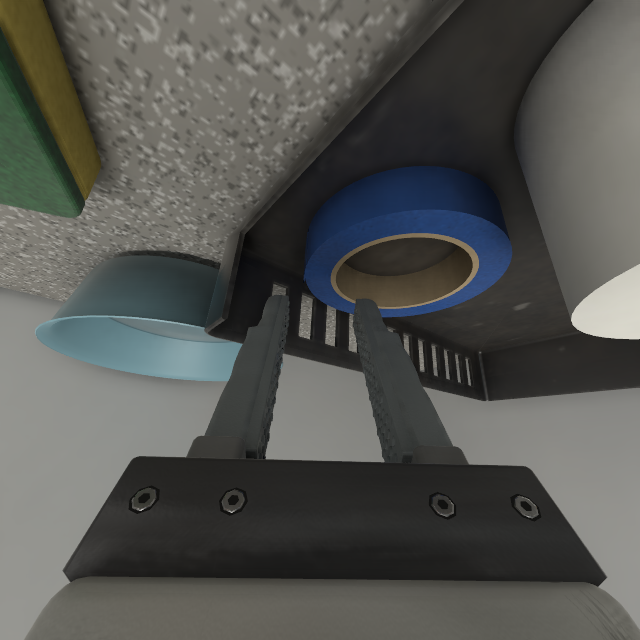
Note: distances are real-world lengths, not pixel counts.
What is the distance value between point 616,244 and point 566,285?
0.071 feet

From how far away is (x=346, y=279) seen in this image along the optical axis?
20.4 cm

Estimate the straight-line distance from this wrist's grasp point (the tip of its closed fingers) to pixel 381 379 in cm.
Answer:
7.3

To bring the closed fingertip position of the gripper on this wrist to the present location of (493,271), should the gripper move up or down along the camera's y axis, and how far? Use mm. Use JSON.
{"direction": "up", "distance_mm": 22}

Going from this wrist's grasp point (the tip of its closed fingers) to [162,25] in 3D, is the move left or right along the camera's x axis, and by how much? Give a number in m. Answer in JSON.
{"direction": "left", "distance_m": 0.050}

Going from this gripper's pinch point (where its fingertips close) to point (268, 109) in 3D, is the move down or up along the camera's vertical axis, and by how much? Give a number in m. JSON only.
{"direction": "up", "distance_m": 0.077}

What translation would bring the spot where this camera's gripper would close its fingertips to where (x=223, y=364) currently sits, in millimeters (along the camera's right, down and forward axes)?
(-102, 52, 149)

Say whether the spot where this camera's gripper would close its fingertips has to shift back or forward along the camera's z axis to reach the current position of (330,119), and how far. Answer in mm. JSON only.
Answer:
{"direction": "back", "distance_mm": 52}

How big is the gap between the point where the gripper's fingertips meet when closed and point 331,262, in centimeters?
2.7

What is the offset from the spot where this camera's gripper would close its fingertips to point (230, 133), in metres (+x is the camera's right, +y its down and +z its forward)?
(-0.039, -0.073, -0.041)

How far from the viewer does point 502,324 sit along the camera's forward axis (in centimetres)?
30.0

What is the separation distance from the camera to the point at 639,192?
0.222ft

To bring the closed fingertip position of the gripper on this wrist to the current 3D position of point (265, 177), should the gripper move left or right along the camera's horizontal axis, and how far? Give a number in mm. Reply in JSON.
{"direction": "left", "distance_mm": 28}

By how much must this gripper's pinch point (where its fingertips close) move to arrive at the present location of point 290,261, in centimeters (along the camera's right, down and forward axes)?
(-2.1, -3.5, 3.9)

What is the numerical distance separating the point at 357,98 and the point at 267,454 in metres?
0.371

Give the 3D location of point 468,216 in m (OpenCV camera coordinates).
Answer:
(0.063, -0.044, 0.128)

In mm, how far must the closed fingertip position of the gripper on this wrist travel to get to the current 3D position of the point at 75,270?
202

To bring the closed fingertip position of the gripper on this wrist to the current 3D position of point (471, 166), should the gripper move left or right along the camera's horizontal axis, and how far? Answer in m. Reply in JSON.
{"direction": "right", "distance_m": 0.067}

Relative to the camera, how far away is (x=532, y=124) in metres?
0.103

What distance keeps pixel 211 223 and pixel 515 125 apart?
0.154 meters
